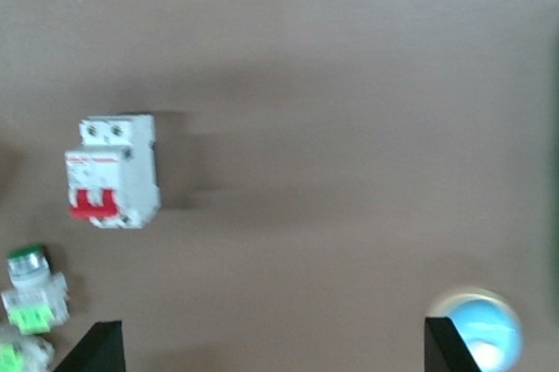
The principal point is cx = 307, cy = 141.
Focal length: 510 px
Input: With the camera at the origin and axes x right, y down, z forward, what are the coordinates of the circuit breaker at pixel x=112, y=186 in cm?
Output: (-13.0, 3.0, 34.0)
